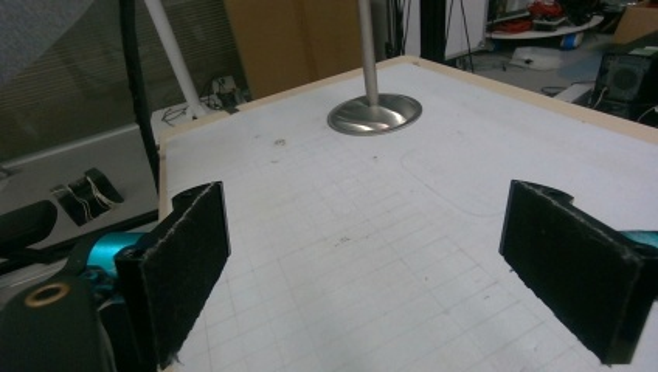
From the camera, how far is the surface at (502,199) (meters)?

0.327m.

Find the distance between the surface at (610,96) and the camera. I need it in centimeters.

135.3cm.

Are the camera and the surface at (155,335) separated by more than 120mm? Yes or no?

No.

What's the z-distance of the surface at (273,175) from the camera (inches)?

17.1in.

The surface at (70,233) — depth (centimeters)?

161.4cm.

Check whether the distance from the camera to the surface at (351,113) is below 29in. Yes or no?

Yes.

